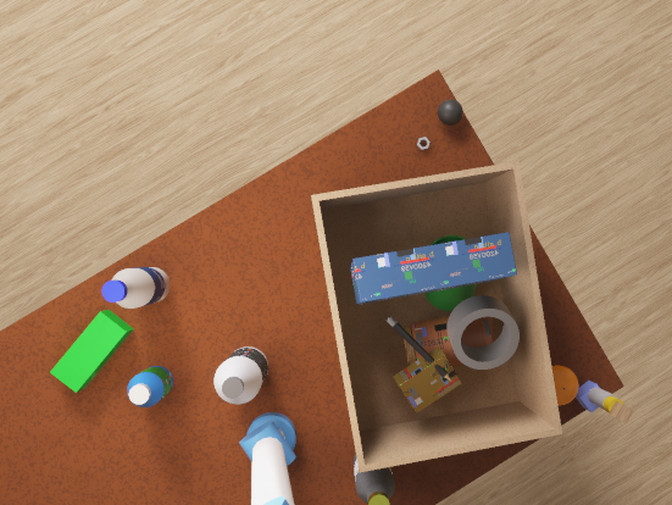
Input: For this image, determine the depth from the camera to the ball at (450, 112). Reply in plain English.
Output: It's about 1.29 metres away.
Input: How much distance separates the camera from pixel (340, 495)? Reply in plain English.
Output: It's roughly 1.33 metres from the lens.
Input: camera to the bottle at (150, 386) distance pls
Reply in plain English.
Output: The depth is 1.22 metres.
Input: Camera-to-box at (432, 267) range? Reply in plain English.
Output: Somewhere near 1.04 metres.
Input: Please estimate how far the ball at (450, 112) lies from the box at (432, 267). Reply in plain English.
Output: roughly 0.36 metres
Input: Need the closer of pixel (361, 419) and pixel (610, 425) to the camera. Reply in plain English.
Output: Going with pixel (361, 419).
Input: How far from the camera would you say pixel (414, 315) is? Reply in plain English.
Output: 1.32 metres from the camera.
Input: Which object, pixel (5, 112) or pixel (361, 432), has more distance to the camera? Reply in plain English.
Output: My answer is pixel (5, 112).
